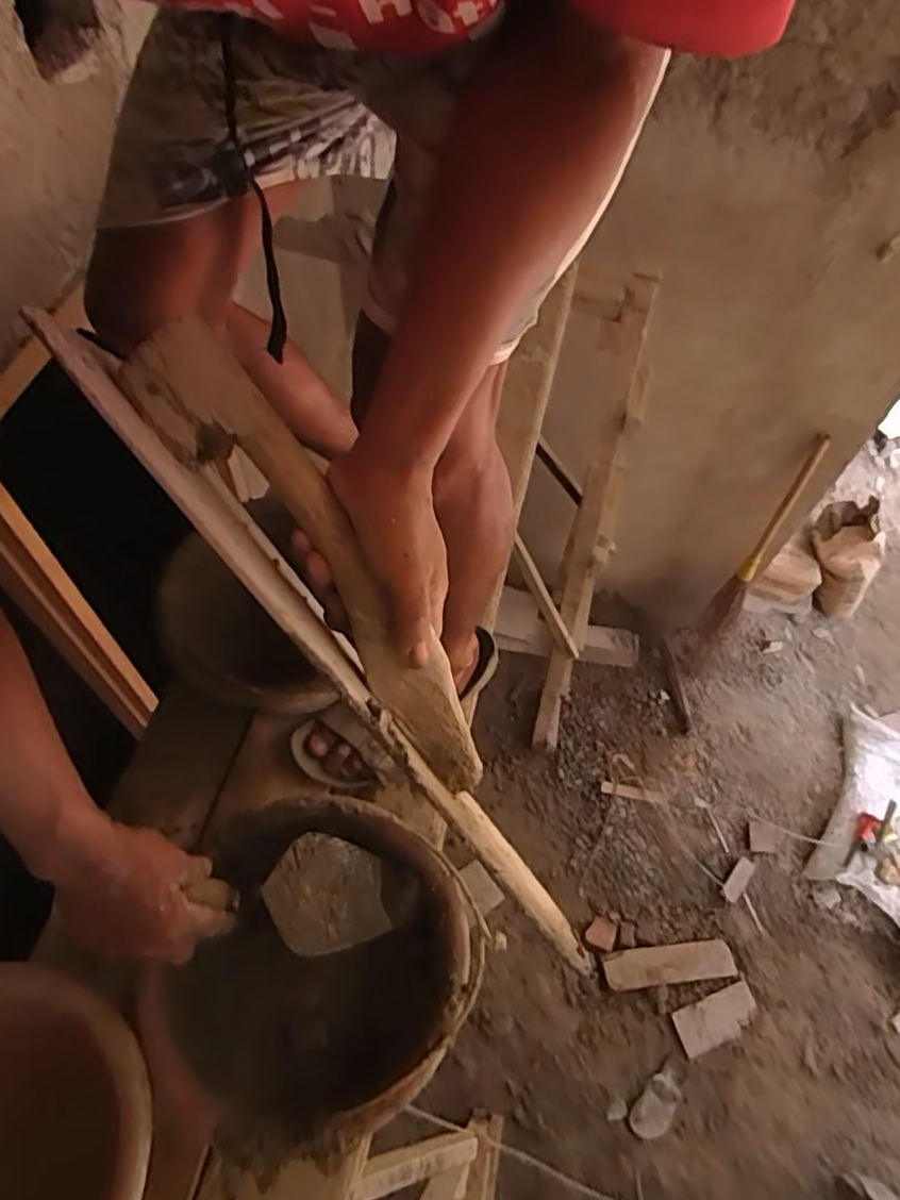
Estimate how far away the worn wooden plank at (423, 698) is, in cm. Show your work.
Opposite edges: (138, 348), (480, 768)
True size ≈ 30.9 cm
Apparent size = sqrt((480 - 138)^2 + (768 - 348)^2) = 542 px
Focal length ≈ 680 px
Distance from the camera = focal length * true size / apparent size = 680 * 30.9 / 542 = 38.8 cm
